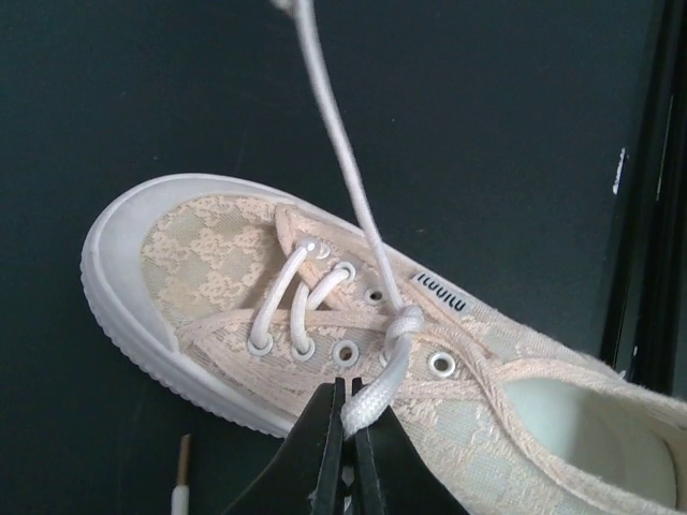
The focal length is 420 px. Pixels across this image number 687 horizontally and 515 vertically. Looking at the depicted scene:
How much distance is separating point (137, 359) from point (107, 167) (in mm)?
125

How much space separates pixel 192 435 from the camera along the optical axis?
0.175 meters

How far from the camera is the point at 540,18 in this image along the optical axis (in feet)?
1.108

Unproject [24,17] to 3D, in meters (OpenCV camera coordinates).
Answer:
(-0.212, -0.161, 0.278)

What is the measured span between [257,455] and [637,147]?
301 millimetres

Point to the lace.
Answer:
(350, 182)

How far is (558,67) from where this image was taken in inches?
12.28

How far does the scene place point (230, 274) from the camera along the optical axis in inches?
6.74

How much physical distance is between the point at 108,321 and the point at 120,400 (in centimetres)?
4.5

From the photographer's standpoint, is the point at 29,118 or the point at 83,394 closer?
the point at 83,394

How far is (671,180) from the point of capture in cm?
27.0

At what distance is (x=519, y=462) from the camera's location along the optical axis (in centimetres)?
11.9

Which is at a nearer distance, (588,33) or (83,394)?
(83,394)

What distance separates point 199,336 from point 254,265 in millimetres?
41

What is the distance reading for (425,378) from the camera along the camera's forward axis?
13.2 cm

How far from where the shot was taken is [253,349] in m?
0.144

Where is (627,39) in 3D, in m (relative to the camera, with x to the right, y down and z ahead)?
(0.228, -0.179, 0.337)

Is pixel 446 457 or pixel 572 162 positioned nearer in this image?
pixel 446 457
